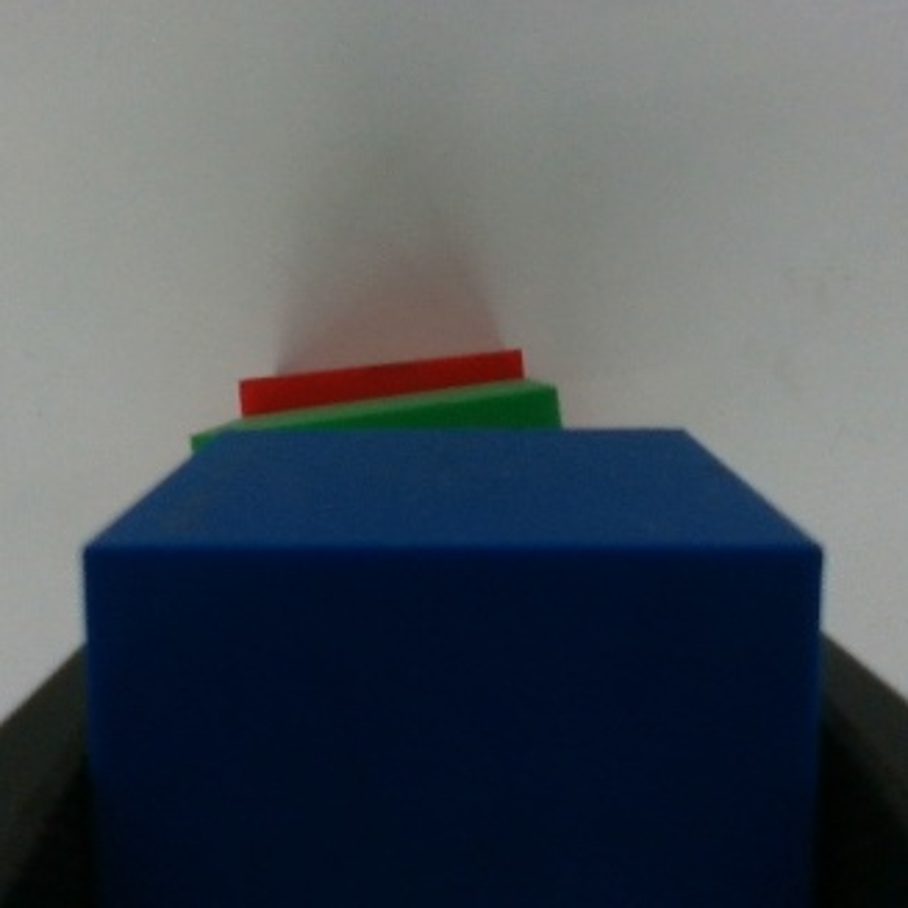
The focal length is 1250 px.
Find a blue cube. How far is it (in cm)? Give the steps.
Pixel: (451, 653)
Edges: (87, 669), (817, 669)
Size in pixels = 817 - 87 = 730 px
Physical size ~ 5.7 cm
Depth = focal length * physical size / size in pixels = 1250 * 5.7 / 730 = 9.8 cm
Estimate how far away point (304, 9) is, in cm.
25.9
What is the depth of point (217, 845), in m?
0.097
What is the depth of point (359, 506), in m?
0.110
